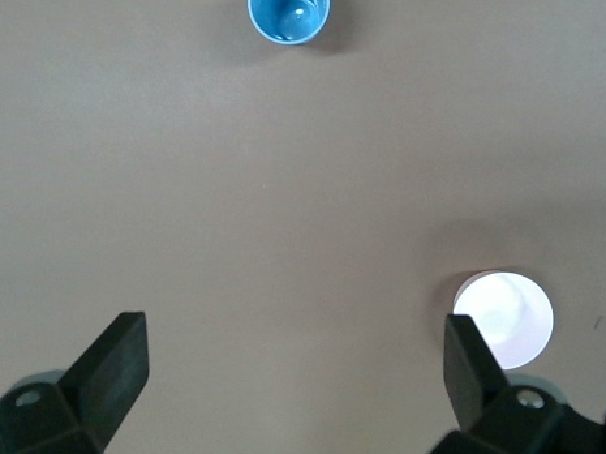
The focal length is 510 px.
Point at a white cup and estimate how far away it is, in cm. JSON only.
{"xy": [505, 316], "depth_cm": 62.9}
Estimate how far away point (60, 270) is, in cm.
65.1
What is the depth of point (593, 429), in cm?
10.3
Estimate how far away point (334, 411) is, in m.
0.656
